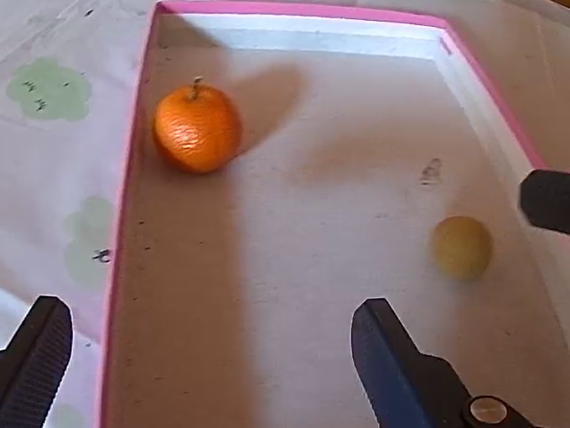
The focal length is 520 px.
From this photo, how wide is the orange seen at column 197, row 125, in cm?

Just about 3.7 cm.

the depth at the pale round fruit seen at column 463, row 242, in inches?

Depth: 7.4 in.

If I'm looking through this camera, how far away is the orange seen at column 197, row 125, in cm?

About 21.5 cm from the camera.

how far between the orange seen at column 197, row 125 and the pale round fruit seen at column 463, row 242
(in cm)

I get 12.0 cm.

